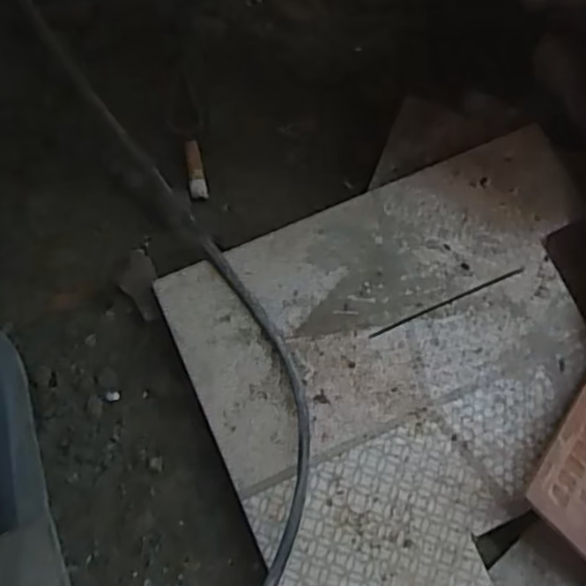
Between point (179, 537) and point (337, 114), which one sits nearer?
point (179, 537)

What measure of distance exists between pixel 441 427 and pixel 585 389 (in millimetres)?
74

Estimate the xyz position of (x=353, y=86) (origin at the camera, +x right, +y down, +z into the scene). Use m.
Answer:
(0.039, -0.132, 0.427)

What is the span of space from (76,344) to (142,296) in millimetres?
47

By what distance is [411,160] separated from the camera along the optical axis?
406mm

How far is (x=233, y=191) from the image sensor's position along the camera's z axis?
0.413 m

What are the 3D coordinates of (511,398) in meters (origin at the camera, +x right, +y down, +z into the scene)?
(0.116, 0.056, 0.362)

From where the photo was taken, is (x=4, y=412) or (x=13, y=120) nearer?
(x=4, y=412)

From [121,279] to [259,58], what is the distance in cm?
16.9

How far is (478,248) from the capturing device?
382mm

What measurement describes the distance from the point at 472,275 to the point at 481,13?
6.80 inches

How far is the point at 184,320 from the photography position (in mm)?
365

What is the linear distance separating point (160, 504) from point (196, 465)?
27 millimetres

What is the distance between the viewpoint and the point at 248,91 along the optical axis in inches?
16.81

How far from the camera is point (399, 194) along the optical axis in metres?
0.390

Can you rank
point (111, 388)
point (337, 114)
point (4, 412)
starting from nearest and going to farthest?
point (4, 412) < point (111, 388) < point (337, 114)

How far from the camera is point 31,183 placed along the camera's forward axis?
0.404 metres

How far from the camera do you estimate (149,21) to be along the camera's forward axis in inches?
17.06

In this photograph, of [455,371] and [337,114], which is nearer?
[455,371]

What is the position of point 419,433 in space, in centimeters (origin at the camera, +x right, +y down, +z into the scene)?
(6.6, 7.3, 35.5)

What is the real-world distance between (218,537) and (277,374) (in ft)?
0.299

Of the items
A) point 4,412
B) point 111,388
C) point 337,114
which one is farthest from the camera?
point 337,114

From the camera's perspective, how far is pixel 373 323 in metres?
0.369
